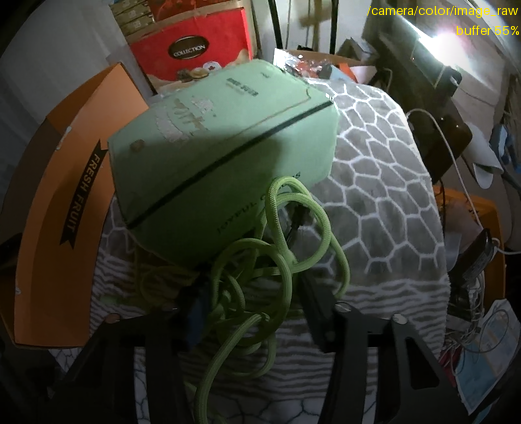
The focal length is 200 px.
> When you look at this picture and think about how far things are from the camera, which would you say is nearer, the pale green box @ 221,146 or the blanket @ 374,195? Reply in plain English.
The pale green box, I think.
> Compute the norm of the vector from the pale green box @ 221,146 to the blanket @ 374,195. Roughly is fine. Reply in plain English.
About 0.13 metres.
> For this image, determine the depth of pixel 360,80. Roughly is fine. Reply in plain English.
Maybe 0.45 metres.
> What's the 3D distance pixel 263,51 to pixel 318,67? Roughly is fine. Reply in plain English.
Best guess: 0.42 metres.
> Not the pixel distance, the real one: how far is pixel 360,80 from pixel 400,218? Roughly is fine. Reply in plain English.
About 0.56 metres.
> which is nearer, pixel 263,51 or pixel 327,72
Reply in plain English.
Pixel 327,72 is nearer the lens.
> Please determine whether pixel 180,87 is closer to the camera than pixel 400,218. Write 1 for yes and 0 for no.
0
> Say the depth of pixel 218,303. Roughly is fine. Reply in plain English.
I'd estimate 0.11 metres.
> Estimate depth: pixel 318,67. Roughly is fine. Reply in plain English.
Looks like 0.46 metres.
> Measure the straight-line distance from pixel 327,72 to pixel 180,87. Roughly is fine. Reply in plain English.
About 0.45 metres.
